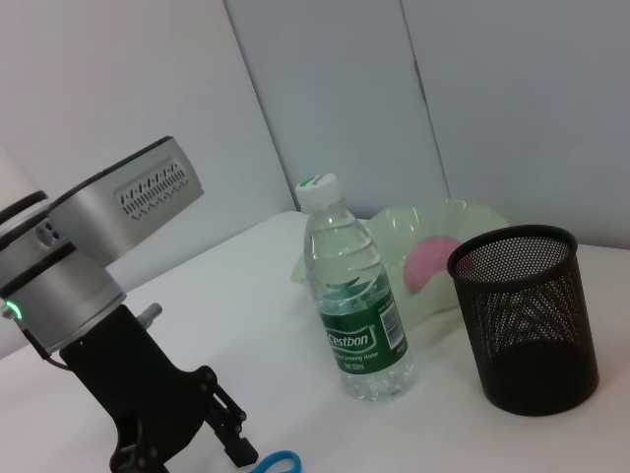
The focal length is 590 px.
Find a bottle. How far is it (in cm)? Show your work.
Location: (354, 305)
Edges: (313, 178), (388, 396)
Size in pixels = sqrt((388 - 313)^2 + (396 - 178)^2) = 231 px
Real size: about 18.0 cm
Depth = focal length * real size / size in pixels = 590 * 18.0 / 231 = 46.0 cm
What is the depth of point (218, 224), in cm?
98.4
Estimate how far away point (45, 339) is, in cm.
33.6
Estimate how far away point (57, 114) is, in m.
0.827
